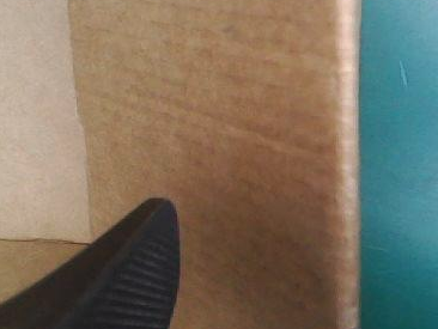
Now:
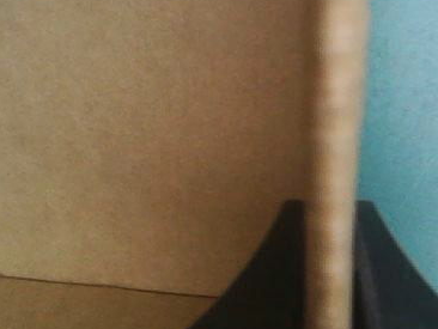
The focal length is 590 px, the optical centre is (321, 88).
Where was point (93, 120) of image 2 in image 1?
out of view
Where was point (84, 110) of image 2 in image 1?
out of view
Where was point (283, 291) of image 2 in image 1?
on the gripper
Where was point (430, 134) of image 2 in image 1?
out of view
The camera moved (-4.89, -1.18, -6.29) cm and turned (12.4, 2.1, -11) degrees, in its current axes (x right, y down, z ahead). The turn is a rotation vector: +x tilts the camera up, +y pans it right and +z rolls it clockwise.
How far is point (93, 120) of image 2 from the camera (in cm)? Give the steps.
Match in image 1: out of view, so can't triangulate
Estimated depth ~ 20.1 cm
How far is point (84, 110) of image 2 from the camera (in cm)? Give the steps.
Match in image 1: out of view, so can't triangulate
Estimated depth ~ 20.0 cm
